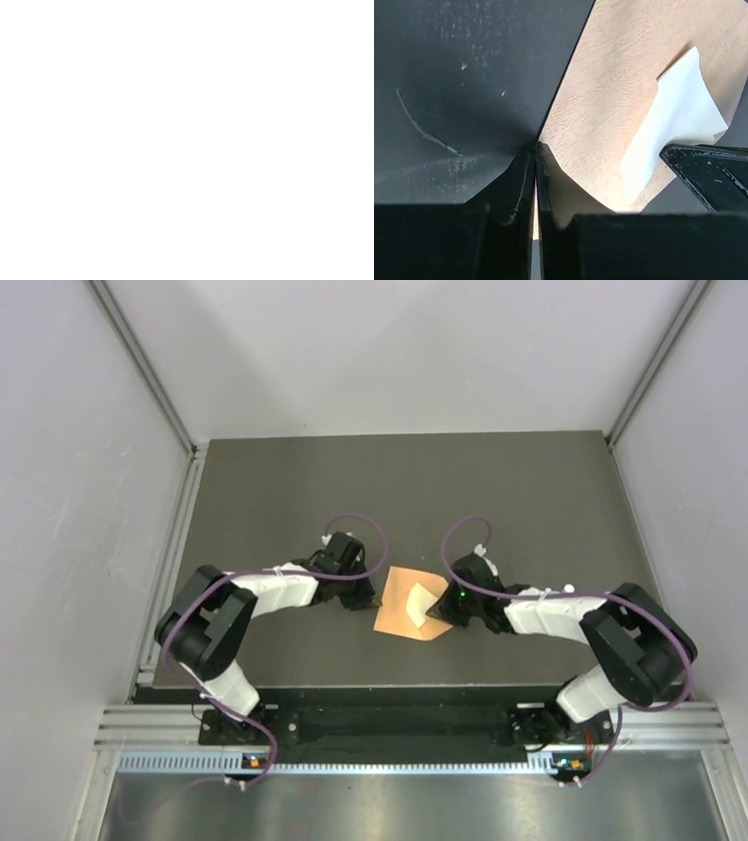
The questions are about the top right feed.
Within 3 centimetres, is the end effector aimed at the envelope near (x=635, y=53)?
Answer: nope
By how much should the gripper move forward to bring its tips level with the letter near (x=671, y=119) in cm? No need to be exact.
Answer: 4 centimetres
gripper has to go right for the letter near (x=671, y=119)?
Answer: yep
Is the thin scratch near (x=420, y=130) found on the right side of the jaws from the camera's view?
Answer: nope
